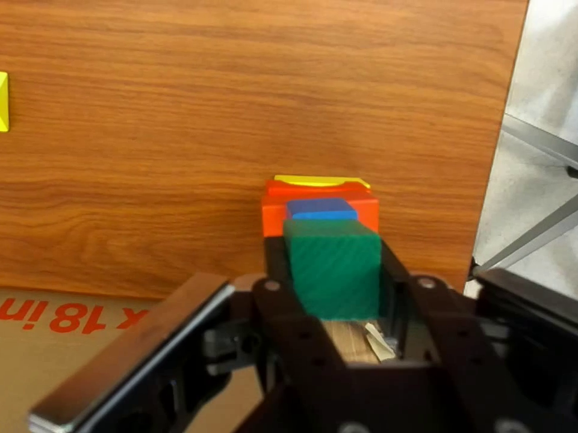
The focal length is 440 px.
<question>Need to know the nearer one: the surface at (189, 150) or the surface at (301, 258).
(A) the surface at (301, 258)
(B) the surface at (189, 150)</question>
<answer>(A)</answer>
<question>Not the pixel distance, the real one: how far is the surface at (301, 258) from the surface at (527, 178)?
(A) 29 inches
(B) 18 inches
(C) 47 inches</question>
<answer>(C)</answer>
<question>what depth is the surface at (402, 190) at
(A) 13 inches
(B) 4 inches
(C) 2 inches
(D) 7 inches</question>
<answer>(A)</answer>
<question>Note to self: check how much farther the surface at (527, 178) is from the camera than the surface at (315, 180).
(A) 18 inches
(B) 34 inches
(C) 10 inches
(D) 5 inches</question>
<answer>(B)</answer>
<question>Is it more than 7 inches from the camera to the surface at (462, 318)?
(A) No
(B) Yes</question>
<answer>(A)</answer>
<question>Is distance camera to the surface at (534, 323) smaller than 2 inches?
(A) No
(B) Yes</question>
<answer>(A)</answer>
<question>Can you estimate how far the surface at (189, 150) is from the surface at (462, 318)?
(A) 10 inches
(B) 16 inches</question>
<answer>(A)</answer>
